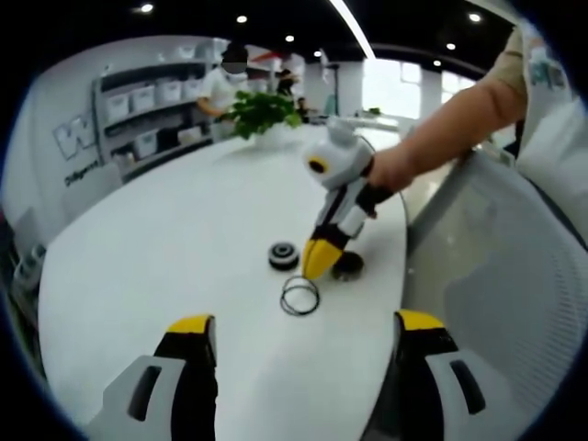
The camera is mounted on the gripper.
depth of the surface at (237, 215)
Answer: about 38.7 centimetres
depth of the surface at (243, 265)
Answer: about 27.3 centimetres
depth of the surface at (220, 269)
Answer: about 26.5 centimetres
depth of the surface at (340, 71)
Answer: about 374.4 centimetres
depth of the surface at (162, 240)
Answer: about 32.5 centimetres
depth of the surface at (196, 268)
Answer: about 26.5 centimetres
